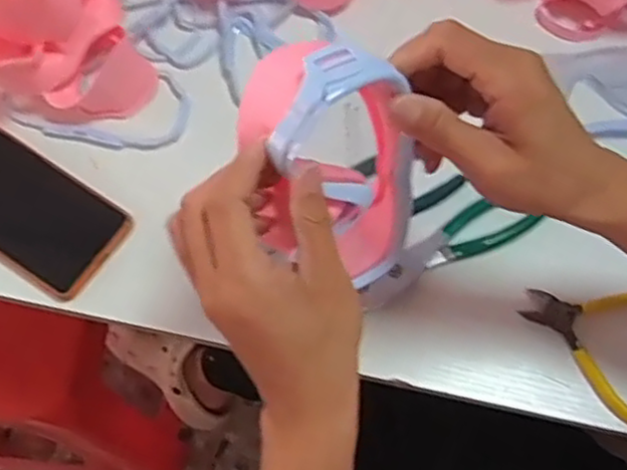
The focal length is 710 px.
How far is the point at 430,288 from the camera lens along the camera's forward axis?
1.718ft

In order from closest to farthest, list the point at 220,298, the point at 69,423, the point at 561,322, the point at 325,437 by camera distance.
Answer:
the point at 220,298 < the point at 325,437 < the point at 561,322 < the point at 69,423

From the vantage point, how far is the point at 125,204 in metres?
0.546

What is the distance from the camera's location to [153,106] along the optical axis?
581mm

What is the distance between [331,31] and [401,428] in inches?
13.86

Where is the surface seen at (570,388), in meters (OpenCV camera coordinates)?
(0.181, 0.108, 0.495)

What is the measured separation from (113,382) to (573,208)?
1.042 metres

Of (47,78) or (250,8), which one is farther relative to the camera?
(250,8)

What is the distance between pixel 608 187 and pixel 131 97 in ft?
1.263

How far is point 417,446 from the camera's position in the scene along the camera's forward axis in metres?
0.622

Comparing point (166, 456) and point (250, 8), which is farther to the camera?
point (166, 456)

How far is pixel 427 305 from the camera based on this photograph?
0.520 meters

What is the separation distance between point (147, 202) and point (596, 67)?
384 millimetres

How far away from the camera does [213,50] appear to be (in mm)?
600

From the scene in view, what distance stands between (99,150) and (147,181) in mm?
47

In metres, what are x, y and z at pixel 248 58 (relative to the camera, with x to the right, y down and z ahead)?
(-0.054, -0.148, 0.602)

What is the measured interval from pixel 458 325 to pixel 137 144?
0.937 feet

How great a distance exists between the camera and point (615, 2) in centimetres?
57.8

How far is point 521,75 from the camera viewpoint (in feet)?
1.059

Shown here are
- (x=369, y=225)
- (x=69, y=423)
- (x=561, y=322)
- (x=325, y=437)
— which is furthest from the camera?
(x=69, y=423)

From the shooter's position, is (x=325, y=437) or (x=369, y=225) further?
(x=369, y=225)

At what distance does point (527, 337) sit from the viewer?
1.678 feet

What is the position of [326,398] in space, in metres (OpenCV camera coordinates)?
(0.006, 0.076, 0.333)
